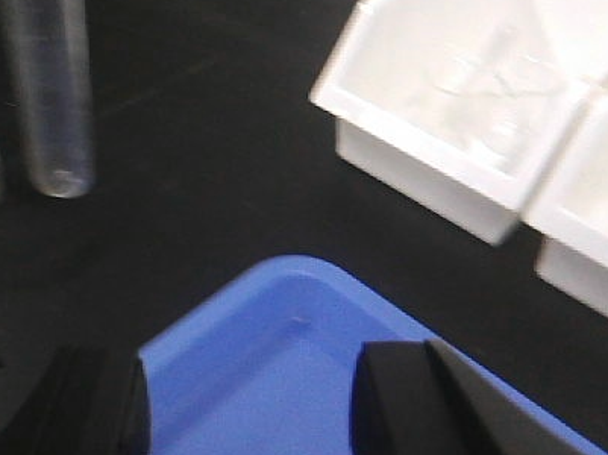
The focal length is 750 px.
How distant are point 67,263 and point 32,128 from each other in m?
0.09

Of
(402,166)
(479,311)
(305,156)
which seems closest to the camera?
(479,311)

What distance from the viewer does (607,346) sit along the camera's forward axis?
0.47 m

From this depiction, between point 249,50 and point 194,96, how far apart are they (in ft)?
0.32

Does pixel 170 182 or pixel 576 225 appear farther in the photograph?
pixel 170 182

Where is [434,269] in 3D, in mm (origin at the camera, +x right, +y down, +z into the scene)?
(86, 28, 507)

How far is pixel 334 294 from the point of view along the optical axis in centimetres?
43.2

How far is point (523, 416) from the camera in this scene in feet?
0.31

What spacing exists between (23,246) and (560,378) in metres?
0.34

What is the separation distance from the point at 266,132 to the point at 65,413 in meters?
0.52

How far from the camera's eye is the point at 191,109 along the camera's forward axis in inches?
24.40

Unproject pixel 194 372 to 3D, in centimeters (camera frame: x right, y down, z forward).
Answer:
(-5.7, 7.6, 39.3)

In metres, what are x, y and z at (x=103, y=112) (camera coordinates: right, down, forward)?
(-0.164, -0.094, 0.603)

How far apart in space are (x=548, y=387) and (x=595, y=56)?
0.981 ft

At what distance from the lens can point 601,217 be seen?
54.4 centimetres

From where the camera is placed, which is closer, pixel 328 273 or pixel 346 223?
pixel 328 273

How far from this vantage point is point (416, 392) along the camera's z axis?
0.343ft

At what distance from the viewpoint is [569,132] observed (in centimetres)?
44.9

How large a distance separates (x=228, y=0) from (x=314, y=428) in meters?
0.52

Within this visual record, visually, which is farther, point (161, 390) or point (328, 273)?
point (328, 273)

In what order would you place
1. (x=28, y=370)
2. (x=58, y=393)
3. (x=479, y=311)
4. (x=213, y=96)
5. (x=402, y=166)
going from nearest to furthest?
1. (x=58, y=393)
2. (x=28, y=370)
3. (x=479, y=311)
4. (x=402, y=166)
5. (x=213, y=96)

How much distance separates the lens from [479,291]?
49.5 centimetres

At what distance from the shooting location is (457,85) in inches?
24.42
